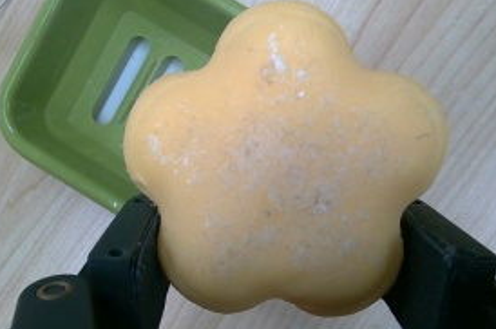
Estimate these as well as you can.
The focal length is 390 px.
Prompt: Width across the orange flower-shaped soap located at [286, 141], please. Round it.
Response: Best guess: 2 inches.

Prompt: What's the camera depth reading for the green dish located at [89, 31]? Round it.
Response: 6 inches, roughly.

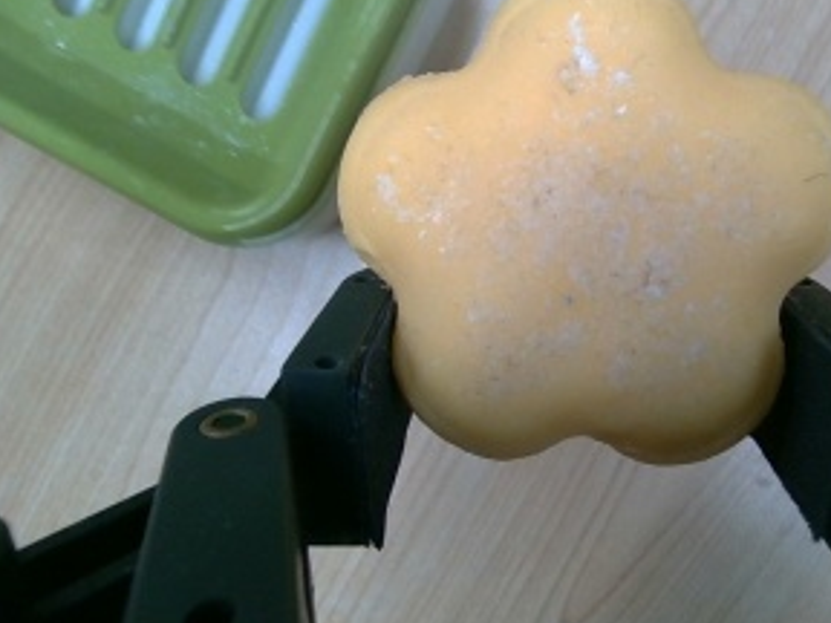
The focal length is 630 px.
Prompt: What's the camera depth reading for the green dish located at [116, 53]? Round it.
Response: 6 inches, roughly.

